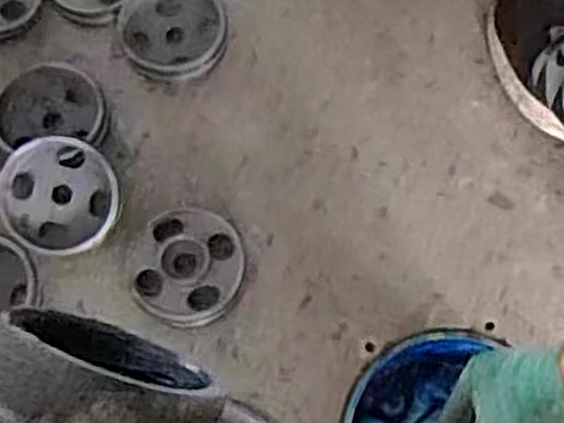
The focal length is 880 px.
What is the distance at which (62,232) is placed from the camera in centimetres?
67.3

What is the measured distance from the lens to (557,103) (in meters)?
0.661

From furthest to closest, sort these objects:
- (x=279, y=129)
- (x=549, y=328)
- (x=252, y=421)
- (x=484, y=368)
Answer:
(x=279, y=129) → (x=549, y=328) → (x=484, y=368) → (x=252, y=421)

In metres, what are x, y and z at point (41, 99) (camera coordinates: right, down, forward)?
(-0.195, -0.091, 0.719)

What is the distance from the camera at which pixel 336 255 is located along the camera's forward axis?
68.1 centimetres

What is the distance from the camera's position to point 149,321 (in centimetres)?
65.3

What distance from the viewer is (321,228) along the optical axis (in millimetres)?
688

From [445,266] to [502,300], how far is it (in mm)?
50

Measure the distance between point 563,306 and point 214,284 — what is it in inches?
10.37

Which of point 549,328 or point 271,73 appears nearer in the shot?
point 549,328

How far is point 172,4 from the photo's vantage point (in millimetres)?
737

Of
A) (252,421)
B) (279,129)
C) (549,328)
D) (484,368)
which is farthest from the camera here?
(279,129)

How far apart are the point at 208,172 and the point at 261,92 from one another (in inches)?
3.20

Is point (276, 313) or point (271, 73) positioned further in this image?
point (271, 73)

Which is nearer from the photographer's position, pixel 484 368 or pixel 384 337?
pixel 484 368

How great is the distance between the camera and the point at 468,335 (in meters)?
0.573

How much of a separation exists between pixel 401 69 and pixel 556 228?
0.182m

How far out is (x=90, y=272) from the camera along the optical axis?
2.200 feet

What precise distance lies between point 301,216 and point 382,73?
143 millimetres

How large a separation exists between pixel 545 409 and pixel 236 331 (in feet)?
0.893

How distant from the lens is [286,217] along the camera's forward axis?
691 mm

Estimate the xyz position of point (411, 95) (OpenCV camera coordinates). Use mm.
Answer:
(108, -96, 723)

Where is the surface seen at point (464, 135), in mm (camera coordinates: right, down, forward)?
(150, -63, 712)
